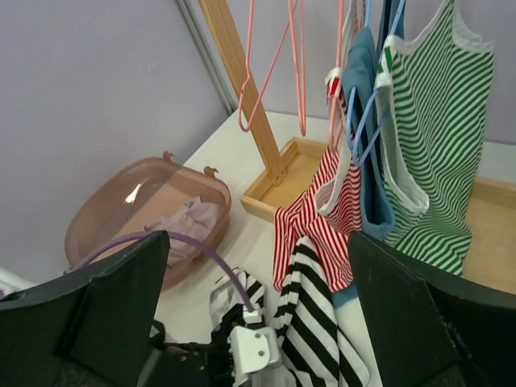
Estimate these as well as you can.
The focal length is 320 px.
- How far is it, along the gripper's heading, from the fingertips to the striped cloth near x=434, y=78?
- 11.7 in
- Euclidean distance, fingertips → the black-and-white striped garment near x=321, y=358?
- 17.3 in
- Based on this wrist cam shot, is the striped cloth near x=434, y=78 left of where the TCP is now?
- no
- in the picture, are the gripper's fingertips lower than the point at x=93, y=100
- yes
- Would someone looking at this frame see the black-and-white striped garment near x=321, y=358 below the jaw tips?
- yes
